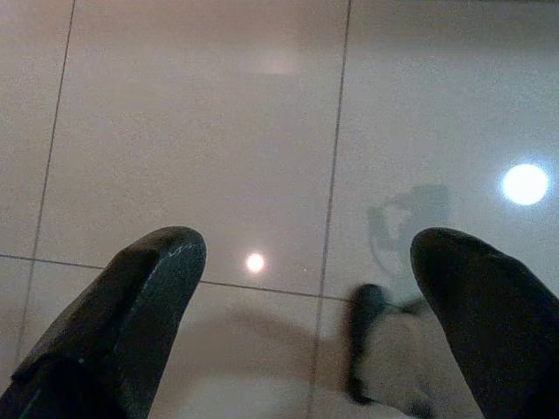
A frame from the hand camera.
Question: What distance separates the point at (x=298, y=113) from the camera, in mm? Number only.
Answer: 637

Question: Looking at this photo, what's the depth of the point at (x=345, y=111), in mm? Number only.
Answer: 645

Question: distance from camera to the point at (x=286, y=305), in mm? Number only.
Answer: 633

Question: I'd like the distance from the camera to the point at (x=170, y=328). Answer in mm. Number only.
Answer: 84

